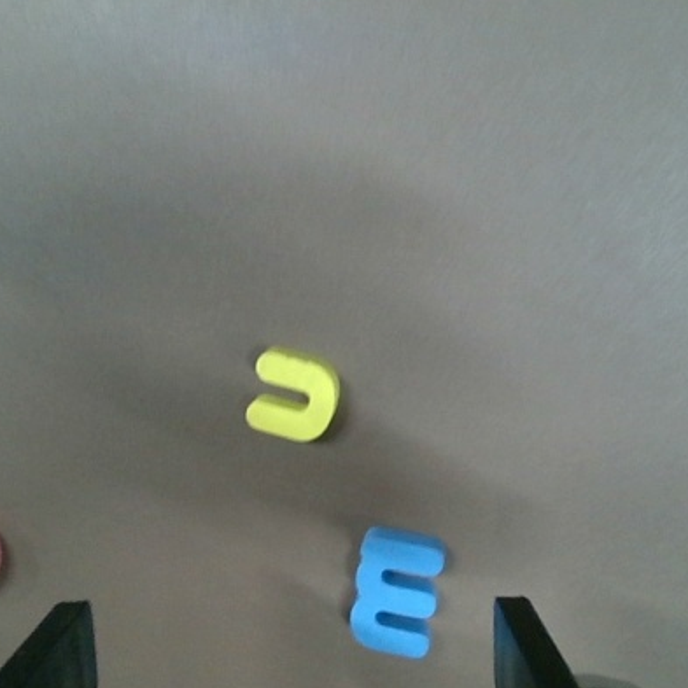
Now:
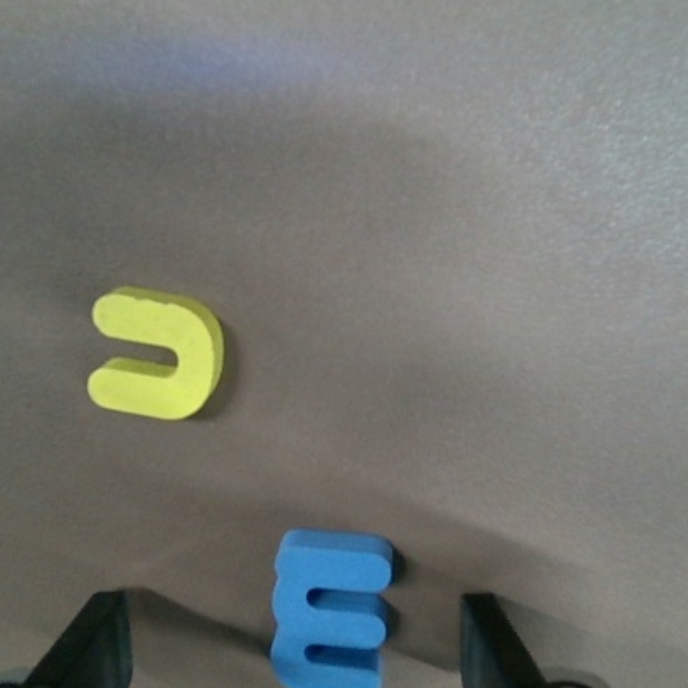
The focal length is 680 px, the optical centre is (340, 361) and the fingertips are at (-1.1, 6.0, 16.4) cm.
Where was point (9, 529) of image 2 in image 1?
[174, 510]
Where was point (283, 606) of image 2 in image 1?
[363, 582]
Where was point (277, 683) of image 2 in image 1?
[352, 639]
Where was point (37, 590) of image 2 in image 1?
[187, 556]
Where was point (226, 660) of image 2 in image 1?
[316, 619]
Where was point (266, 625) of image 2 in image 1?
[350, 594]
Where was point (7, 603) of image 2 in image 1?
[165, 562]
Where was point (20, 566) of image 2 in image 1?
[178, 537]
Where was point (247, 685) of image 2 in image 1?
[330, 639]
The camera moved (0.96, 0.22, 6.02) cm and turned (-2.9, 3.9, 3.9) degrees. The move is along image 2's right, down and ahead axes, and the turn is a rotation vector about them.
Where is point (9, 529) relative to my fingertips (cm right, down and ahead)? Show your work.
In image 1: (174, 510)
Lens distortion: small
Corrected for the turn = (174, 510) rotated by (2.9, -3.9, -3.9) degrees = (136, 489)
Disparity in x = 136 - 9 = 127 px
Pixels from centre = 136 - 340 = -204 px
Depth = (focal length * move right - pixels from centre * move ahead) / disparity = (680 * 0.96 - (-204) * 6.02) / 127 = (652.8 - (-1228.08)) / 127 = 1880.88 / 127 = 14.8 cm
Right of the camera = (x - centre x) * depth / focal length = (9 - 340) * 14.8 / 680 = -7.2 cm
Down from the camera = (y - centre y) * depth / focal length = (529 - 361) * 14.8 / 680 = 3.7 cm
Offset = (right, down, depth) - fingertips = (-7.2, 3.7, 14.8) - (-1.1, 6.0, 16.4) = (-6.1, -2.3, -1.6) cm
Between the fingers? no
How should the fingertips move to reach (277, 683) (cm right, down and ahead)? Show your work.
In image 1: (352, 639)
Lens distortion: small
Corrected for the turn = (352, 639) rotated by (2.9, -3.9, -3.9) degrees = (323, 600)
Disparity in y = 600 - 683 = -83 px
Pixels from centre = 600 - 361 = 239 px
Depth = (focal length * move down - pixels from centre * move ahead) / disparity = (680 * 0.22 - 239 * 6.02) / (-83) = (149.6 - 1438.78) / (-83) = -1289.18 / (-83) = 15.5 cm
Right of the camera = (x - centre x) * depth / focal length = (277 - 340) * 15.5 / 680 = -1.4 cm
Down from the camera = (y - centre y) * depth / focal length = (683 - 361) * 15.5 / 680 = 7.3 cm
Offset = (right, down, depth) - fingertips = (-1.4, 7.3, 15.5) - (-1.1, 6.0, 16.4) = (-0.3, 1.3, -0.9) cm
Between the fingers? maybe
